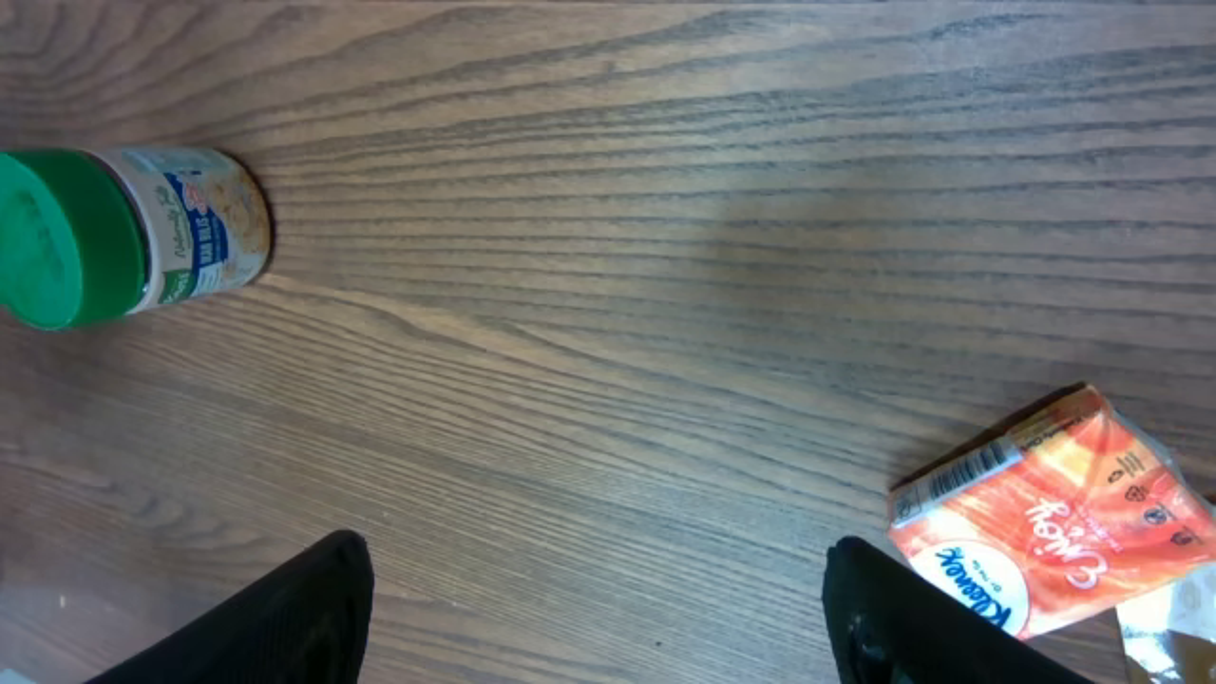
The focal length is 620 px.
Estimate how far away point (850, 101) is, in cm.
19.1
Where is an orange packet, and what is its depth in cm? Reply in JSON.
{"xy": [1053, 523], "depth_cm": 18.2}
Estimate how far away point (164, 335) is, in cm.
34.0
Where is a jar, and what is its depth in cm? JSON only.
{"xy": [133, 221], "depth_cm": 22.5}
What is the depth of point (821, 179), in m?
0.20
